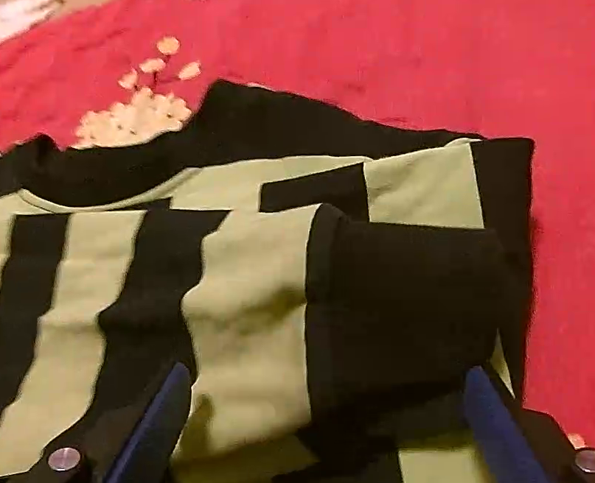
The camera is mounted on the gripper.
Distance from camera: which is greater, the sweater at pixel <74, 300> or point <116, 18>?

point <116, 18>

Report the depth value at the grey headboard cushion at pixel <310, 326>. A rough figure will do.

can't see any grey headboard cushion

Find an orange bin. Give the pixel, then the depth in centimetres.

not visible

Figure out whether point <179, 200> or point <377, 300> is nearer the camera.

point <377, 300>

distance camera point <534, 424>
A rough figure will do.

8 cm

